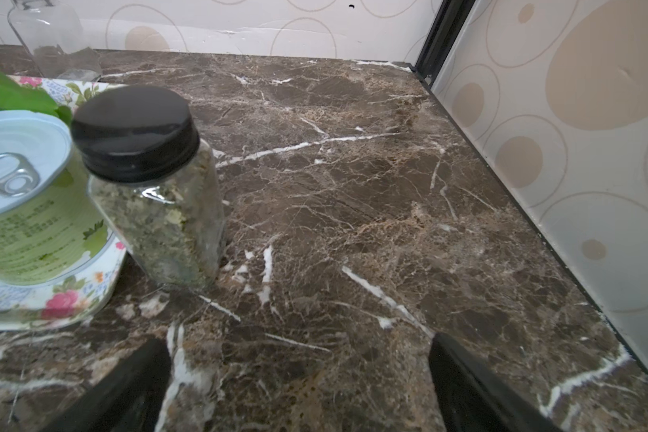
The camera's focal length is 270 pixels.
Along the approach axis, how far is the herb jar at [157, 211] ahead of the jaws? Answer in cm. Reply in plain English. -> 3.4cm along the approach axis.
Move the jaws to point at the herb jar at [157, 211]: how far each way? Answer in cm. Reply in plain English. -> 5.9cm left and 3.5cm up in the end effector's frame.
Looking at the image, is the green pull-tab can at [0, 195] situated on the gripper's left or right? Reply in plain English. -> Left, that's it.
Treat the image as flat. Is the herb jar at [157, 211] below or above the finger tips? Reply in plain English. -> The herb jar at [157, 211] appears above the finger tips in the image.
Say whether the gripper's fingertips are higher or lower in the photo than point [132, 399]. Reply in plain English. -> In the photo, the gripper's fingertips appear higher than point [132, 399].
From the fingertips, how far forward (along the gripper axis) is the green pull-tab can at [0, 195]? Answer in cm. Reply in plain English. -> Looks like 4.6cm.
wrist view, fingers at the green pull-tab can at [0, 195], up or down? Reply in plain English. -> It has to go up to point at the green pull-tab can at [0, 195].
